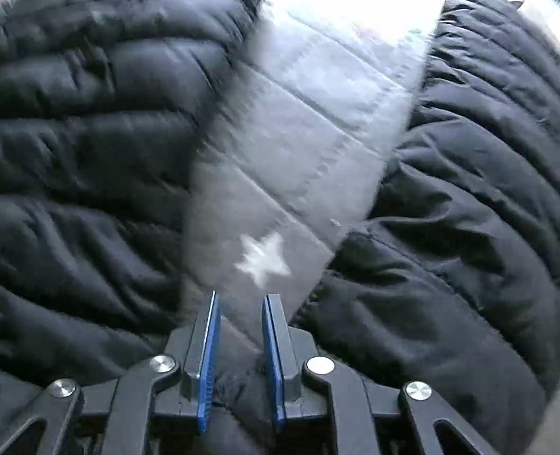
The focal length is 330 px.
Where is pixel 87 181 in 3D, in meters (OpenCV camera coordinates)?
(-0.081, -0.019, 0.120)

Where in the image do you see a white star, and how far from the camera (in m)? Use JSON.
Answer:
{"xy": [264, 260], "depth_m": 0.139}

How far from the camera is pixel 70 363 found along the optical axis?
96 millimetres

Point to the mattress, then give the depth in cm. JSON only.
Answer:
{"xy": [290, 114], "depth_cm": 15.9}

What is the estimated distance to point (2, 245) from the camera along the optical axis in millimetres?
100

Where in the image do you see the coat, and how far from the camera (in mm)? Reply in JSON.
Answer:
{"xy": [25, 146], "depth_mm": 114}

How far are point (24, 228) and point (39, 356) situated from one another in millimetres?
54

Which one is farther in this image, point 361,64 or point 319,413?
point 361,64

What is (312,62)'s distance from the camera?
0.17 m

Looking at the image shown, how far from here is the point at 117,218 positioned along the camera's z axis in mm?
121

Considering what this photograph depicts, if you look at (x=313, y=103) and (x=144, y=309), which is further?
(x=313, y=103)

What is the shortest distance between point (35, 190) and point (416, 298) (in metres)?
0.16

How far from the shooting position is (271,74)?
0.17 m

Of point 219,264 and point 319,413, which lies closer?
point 319,413

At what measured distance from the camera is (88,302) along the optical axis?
107 mm

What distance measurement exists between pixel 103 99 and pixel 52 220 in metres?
0.06

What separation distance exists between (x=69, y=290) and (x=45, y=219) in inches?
1.32

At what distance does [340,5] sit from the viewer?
0.18 meters

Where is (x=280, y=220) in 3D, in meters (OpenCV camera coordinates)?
(0.000, -0.003, 0.144)

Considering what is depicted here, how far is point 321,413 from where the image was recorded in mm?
64
